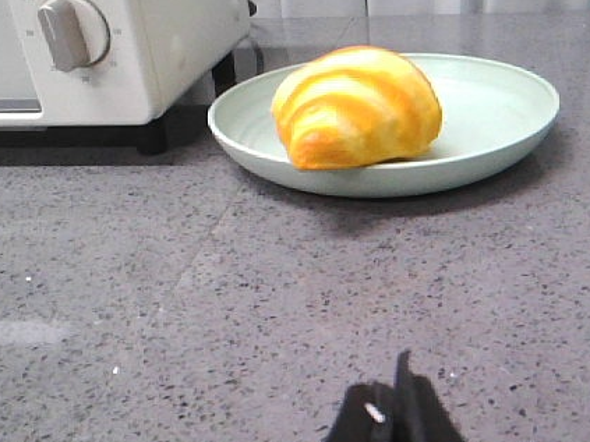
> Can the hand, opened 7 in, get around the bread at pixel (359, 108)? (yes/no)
Yes.
